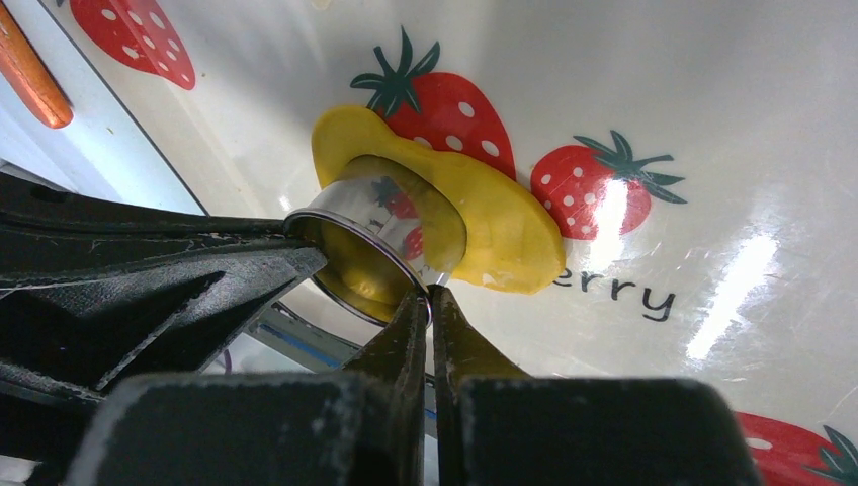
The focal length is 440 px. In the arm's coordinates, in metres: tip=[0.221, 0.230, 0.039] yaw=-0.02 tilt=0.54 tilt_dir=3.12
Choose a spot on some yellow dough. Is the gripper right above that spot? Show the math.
Yellow dough: pixel (513, 260)
Going straight down, the gripper lands at: (453, 263)
Offset right in the picture ≈ 0.020 m
Offset up in the picture ≈ 0.008 m
Picture right, in the arm's axes = (cos(yaw), sin(yaw)) = (cos(-0.02), sin(-0.02)) = (1.000, -0.020)
Picture up, in the arm's axes = (-sin(yaw), cos(yaw)) = (0.020, 1.000)
Move = offset right × picture right + offset up × picture up = 0.020 × (1.000, -0.020) + 0.008 × (0.020, 1.000) = (0.020, 0.008) m
New position = tip + move = (0.221, 0.230) + (0.020, 0.008) = (0.241, 0.238) m
Distance to move = √(0.020² + 0.008²) = 0.022 m
Lined up (within 0.02 m)? 0.022 ≥ 0.02, so no
